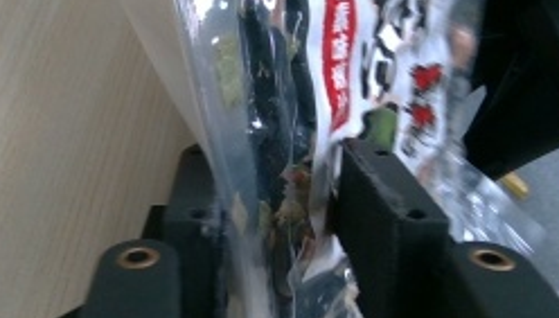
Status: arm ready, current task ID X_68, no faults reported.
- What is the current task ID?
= X_68
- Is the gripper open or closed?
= Partly open, around an item
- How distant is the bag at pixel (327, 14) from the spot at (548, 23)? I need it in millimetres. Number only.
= 271
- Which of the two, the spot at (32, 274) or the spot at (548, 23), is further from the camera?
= spot at (548, 23)
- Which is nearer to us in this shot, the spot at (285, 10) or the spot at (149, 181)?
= spot at (285, 10)
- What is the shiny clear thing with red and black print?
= A plastic food package
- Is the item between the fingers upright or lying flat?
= It looks upright in the camera's view.
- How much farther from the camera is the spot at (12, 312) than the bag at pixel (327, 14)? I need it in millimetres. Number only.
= 20
